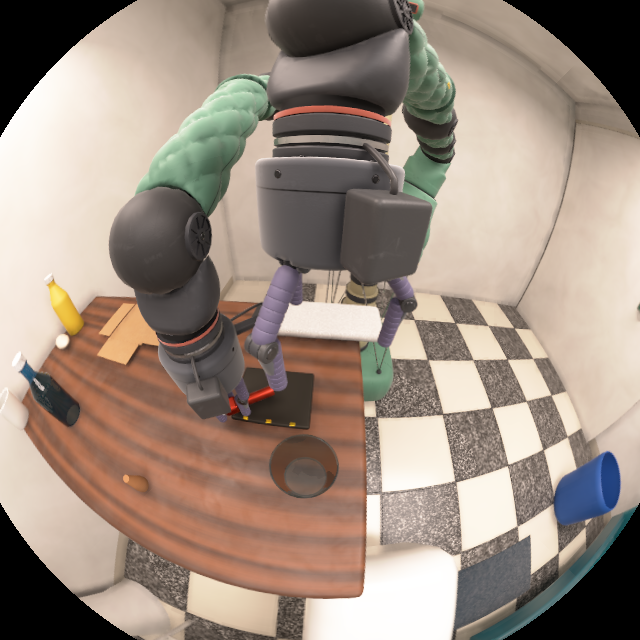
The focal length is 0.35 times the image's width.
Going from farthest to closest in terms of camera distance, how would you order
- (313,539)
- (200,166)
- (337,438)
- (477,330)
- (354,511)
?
(477,330) → (337,438) → (354,511) → (313,539) → (200,166)

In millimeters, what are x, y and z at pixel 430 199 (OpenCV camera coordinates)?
(338, -369, 553)

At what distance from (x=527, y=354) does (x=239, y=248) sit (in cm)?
273.5

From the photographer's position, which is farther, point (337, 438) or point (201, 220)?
point (337, 438)

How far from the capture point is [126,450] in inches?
8.59

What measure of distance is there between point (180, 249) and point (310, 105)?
0.336 ft

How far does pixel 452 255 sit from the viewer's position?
1.640 metres

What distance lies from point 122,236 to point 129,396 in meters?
0.375

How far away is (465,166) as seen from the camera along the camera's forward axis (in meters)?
1.122

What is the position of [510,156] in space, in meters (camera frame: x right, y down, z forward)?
(1.520, -1.304, 0.944)

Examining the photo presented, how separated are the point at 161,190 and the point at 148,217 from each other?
0.090 feet

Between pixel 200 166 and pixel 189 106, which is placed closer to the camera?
pixel 200 166

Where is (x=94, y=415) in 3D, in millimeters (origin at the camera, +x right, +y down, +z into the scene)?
(-439, 186, 241)

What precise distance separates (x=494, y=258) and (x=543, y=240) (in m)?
0.719

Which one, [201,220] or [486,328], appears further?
[486,328]

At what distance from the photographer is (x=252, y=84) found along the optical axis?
0.145m

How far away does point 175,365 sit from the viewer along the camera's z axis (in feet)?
0.529

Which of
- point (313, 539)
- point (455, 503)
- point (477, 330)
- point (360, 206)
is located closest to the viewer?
point (360, 206)

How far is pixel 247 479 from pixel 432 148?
748mm

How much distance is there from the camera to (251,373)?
0.354 meters

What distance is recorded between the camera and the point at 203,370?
164mm

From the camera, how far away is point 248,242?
1705mm

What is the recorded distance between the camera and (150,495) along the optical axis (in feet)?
0.587
